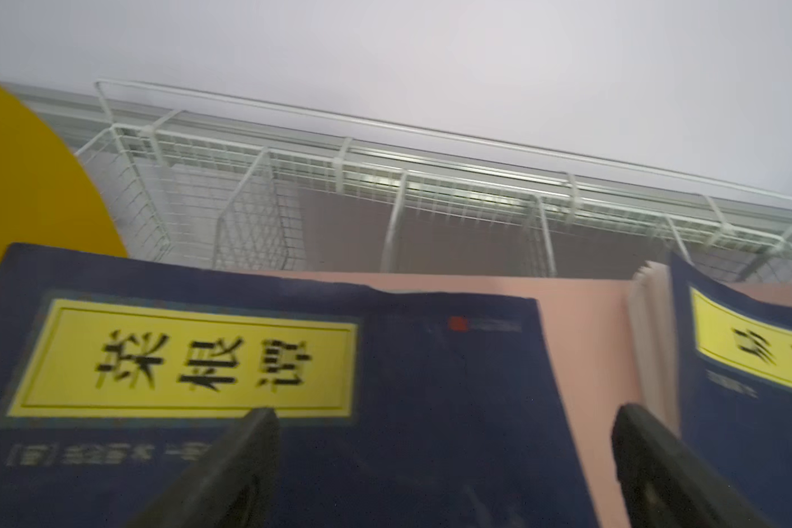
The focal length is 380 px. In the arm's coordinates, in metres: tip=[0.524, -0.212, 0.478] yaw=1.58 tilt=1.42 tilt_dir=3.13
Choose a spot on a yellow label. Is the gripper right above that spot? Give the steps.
Yellow label: at (123, 361)
Where the gripper would land: (418, 493)
Error right in the image ≈ -0.094 m
Error up in the image ≈ 0.024 m
Image right, in the arm's axes = (cos(yaw), sin(yaw)) = (cos(1.58), sin(1.58)) = (-0.009, 1.000)
Image up, in the arm's axes = (-sin(yaw), cos(yaw)) = (-1.000, -0.009)
Move = error right × image right + error up × image up = -0.094 × (-0.009, 1.000) + 0.024 × (-1.000, -0.009) = (-0.023, -0.094) m
Target = tip + move = (0.524, -0.212) + (-0.023, -0.094) = (0.501, -0.306) m
Distance to move = √((-0.023)² + (-0.094)²) = 0.097 m
Lined up (within 0.02 m)? 0.097 ≥ 0.02, so no
